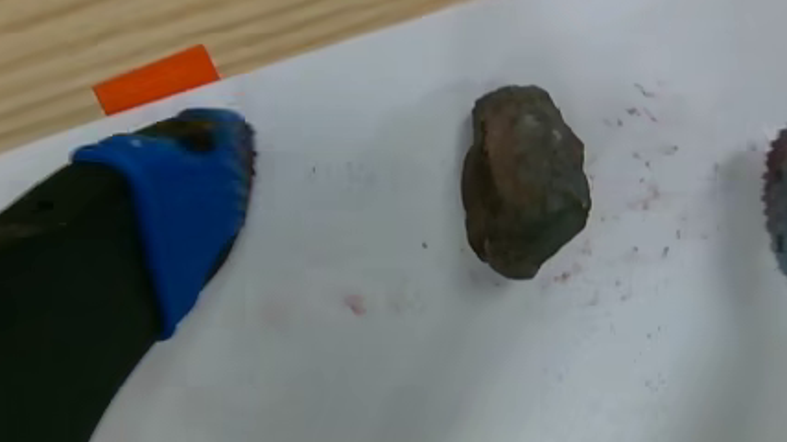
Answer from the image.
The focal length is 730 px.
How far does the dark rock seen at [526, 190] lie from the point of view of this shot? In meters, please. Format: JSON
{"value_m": 0.101}
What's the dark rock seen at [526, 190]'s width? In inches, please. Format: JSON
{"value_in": 0.8}
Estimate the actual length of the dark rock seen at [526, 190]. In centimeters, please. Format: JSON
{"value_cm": 2.8}
